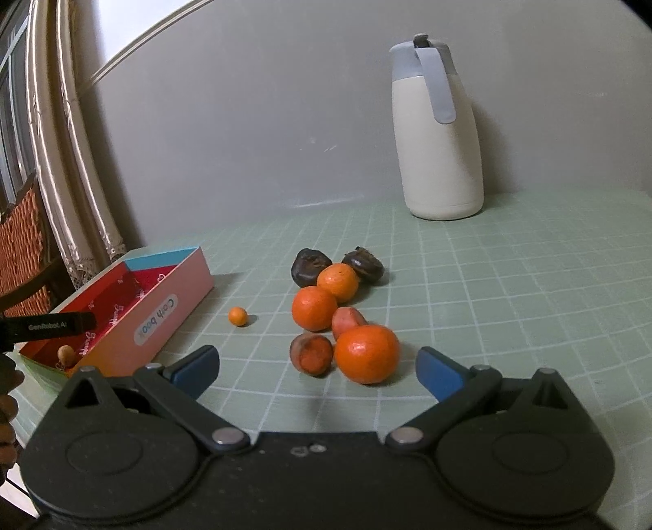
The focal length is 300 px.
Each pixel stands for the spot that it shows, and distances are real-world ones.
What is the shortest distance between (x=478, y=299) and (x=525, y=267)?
8.1cm

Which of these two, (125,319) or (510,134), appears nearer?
(125,319)

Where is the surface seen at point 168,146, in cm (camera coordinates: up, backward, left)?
(30.7, -60.6, 34.9)

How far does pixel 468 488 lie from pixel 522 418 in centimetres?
2.8

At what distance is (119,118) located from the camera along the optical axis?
59.9cm

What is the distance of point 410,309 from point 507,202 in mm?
317

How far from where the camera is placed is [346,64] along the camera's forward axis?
437 millimetres

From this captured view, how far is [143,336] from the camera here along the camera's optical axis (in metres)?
0.26

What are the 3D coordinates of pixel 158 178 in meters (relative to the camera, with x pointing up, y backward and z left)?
(0.246, -0.656, 0.396)

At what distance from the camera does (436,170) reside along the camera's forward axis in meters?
0.37

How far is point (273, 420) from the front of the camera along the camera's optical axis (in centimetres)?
18.0

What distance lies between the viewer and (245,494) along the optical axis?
4.0cm

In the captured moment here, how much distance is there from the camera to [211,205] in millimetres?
650

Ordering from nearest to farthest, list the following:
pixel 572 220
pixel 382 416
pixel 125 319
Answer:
pixel 382 416 → pixel 125 319 → pixel 572 220

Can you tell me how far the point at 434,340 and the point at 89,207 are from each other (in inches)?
35.22

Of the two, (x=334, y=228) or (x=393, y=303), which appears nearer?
(x=393, y=303)

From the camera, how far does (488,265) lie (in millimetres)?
281

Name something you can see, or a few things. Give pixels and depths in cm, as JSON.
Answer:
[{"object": "box", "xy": [171, 301], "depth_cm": 30.2}, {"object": "grey lid", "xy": [405, 62], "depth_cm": 32.1}, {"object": "tiny orange fruit", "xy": [238, 317], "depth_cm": 28.4}, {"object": "green grid mat", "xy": [508, 305], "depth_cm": 22.0}]
